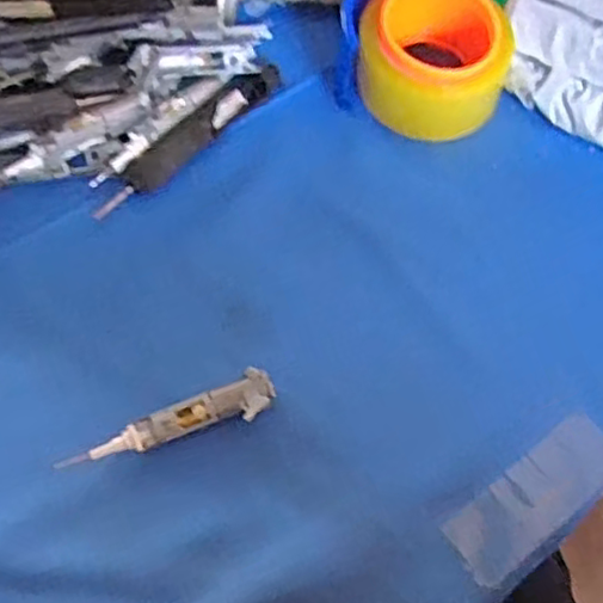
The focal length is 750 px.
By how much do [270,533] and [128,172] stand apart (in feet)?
0.858

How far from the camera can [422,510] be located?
15.74 inches

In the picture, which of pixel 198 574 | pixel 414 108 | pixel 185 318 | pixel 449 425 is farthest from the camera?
pixel 414 108

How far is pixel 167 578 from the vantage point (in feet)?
1.261

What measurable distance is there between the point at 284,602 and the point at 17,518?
0.509 feet

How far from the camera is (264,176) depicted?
51.3 centimetres

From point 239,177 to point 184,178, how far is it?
3.6 cm

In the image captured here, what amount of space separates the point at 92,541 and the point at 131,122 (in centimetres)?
27.3

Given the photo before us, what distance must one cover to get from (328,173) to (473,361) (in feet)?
0.527

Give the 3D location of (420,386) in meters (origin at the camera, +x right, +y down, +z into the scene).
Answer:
(0.071, 0.051, 0.439)

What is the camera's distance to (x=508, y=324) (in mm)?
459

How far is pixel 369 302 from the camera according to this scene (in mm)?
469

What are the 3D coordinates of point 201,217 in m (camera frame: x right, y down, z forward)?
(-0.064, -0.052, 0.506)

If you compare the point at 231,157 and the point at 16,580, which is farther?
the point at 231,157

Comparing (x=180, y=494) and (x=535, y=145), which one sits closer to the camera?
(x=180, y=494)

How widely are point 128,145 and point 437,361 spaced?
0.823ft

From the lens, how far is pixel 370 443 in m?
0.422

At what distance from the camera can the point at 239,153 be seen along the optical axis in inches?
20.65

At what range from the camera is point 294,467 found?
414mm

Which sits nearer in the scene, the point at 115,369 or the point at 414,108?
the point at 115,369

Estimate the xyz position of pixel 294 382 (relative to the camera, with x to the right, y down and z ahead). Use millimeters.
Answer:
(-4, 48, 441)

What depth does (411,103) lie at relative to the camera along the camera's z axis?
519 mm

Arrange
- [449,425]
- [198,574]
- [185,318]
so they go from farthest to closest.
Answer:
[185,318] > [449,425] > [198,574]
